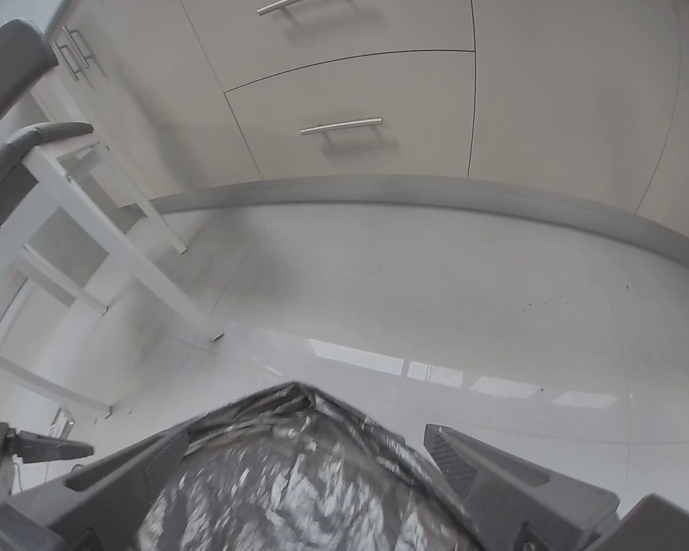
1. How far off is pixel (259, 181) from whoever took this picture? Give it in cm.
Approximately 65.4 cm.
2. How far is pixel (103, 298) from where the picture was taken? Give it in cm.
Depth: 59.9 cm.
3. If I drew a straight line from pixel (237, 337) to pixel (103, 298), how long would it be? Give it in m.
Somewhere around 0.623 m.
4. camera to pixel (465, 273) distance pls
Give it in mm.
Pixel (465, 273) sits about 455 mm away.
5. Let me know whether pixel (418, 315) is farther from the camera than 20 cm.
Yes.
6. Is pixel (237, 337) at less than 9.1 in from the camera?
No.
